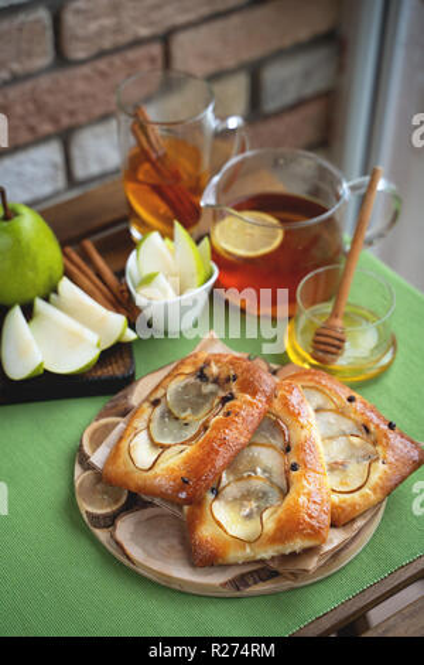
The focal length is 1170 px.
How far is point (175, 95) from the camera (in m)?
1.00
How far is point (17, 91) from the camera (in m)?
1.13
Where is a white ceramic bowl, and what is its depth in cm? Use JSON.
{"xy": [168, 309], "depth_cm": 91.3}
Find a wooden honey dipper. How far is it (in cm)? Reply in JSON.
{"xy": [335, 320], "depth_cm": 90.9}
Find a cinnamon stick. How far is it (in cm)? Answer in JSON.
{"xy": [164, 171], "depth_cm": 96.4}
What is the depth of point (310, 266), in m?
0.93
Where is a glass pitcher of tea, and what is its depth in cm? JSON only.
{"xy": [281, 222], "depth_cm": 94.9}
